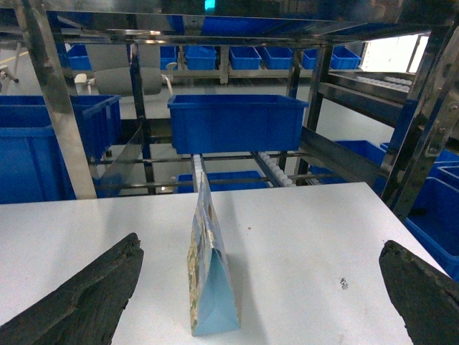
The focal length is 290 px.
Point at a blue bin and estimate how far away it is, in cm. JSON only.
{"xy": [265, 132], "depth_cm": 99.5}
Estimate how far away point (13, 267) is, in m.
0.41
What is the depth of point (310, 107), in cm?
124.8
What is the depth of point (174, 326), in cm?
34.7
